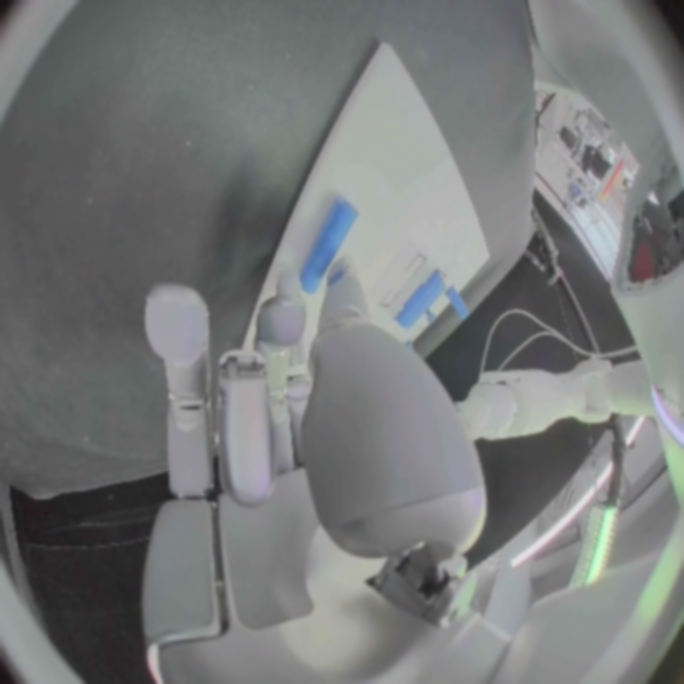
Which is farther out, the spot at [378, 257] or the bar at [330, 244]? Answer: spot at [378, 257]
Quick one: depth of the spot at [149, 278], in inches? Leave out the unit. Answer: 3.2
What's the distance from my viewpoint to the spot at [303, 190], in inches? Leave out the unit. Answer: 3.9
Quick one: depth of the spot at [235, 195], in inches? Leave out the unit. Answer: 3.2
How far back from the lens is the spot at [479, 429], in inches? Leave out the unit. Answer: 14.1
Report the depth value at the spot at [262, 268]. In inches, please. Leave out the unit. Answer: 4.9
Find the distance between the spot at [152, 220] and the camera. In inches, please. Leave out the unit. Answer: 2.5
